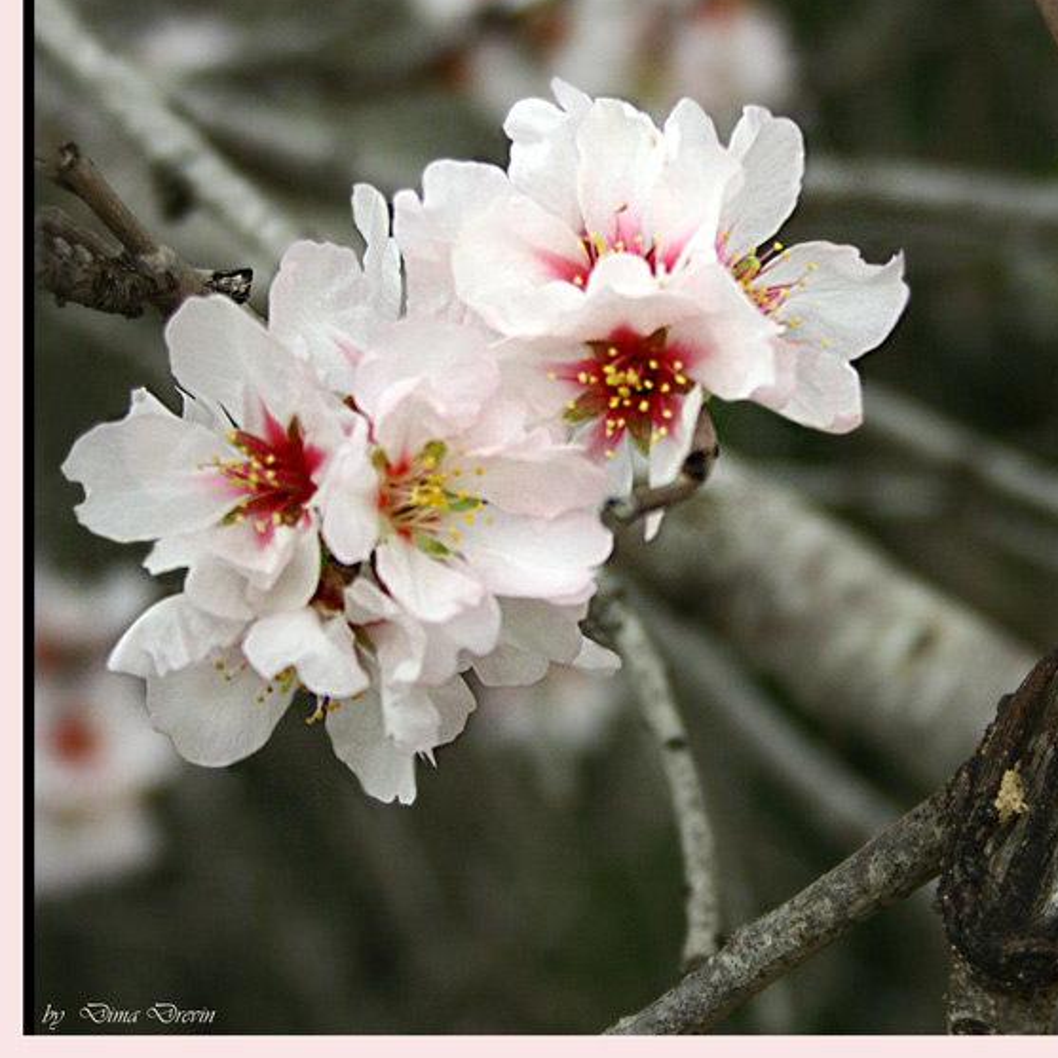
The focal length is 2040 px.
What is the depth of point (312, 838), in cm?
56.3
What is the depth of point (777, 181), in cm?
25.8
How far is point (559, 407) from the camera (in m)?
0.249
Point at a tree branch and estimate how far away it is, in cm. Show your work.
Location: (831, 620)
Edges: (671, 513), (982, 718)
Size in pixels = √((982 - 671)² + (718 - 513)²) = 372 px
Actual size ≈ 7.9 cm
Depth = focal length × actual size / size in pixels = 2040 × 7.9 / 372 = 43.3 cm
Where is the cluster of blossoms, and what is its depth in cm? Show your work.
Location: (464, 426)
Edges: (128, 671), (800, 164)
Size in pixels = √((800 - 128)² + (671 - 164)²) = 842 px
Actual size ≈ 10.2 cm
Depth = focal length × actual size / size in pixels = 2040 × 10.2 / 842 = 24.7 cm
